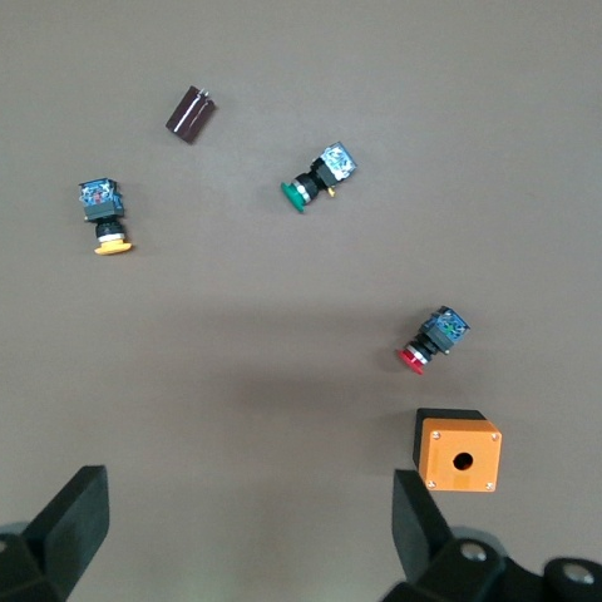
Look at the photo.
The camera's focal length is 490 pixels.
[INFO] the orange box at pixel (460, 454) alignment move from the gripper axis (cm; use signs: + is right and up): 20.7, -15.1
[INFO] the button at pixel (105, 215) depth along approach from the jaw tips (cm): 37.5
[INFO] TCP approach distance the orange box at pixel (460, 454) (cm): 35.5
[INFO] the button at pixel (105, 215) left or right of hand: left
